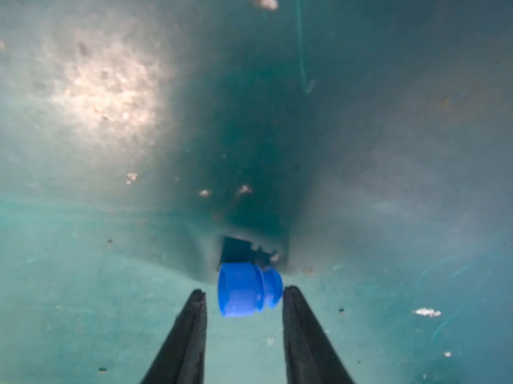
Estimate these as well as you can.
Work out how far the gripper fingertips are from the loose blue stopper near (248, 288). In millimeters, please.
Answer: 12 mm.
